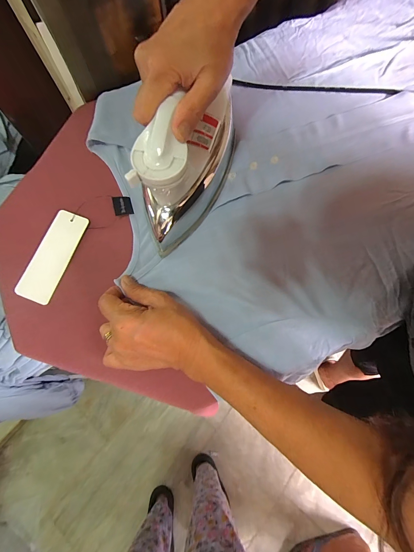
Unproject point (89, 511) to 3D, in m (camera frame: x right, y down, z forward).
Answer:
(-0.415, 0.835, 0.923)

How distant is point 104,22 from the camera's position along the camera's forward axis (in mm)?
390

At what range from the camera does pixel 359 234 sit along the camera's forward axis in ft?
1.07

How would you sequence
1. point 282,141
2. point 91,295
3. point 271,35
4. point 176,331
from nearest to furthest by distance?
point 176,331, point 91,295, point 282,141, point 271,35

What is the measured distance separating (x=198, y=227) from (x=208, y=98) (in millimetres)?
140

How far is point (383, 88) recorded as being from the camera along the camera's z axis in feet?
1.26

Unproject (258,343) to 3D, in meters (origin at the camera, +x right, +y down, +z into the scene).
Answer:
(0.058, 0.076, 0.296)

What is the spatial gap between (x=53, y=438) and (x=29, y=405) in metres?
0.63

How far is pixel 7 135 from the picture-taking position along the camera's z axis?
640mm

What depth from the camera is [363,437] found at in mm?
225

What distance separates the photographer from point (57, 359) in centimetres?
29.9

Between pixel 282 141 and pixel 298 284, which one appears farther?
pixel 282 141

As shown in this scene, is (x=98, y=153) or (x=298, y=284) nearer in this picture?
(x=298, y=284)

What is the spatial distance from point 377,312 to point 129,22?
0.56 meters

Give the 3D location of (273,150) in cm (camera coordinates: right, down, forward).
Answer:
(9.2, -17.3, 35.9)

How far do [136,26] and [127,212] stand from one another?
0.34 metres

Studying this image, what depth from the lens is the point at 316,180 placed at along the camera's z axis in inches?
13.56

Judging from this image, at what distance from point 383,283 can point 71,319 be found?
373 mm

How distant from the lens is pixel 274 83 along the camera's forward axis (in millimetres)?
392

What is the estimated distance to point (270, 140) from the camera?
14.34 inches

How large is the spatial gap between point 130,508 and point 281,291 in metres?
1.05

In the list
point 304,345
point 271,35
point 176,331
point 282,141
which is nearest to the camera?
point 176,331

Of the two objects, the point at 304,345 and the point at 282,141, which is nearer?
the point at 304,345
